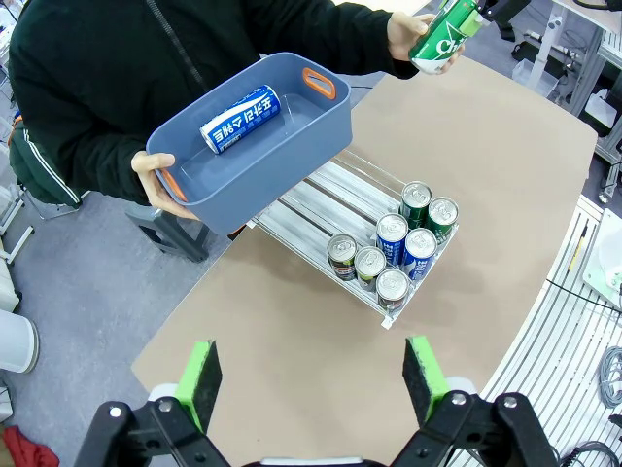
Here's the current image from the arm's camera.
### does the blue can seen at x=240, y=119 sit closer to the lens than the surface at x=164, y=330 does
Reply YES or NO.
YES

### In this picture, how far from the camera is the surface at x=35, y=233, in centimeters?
208.5 cm, roughly.

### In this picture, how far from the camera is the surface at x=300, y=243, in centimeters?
Depth: 72.0 cm.

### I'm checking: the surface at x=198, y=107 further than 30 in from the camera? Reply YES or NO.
NO

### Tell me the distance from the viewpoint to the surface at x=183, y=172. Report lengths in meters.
Somewhere near 0.545 m.

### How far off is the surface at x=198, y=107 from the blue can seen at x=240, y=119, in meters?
Estimated: 0.070 m.

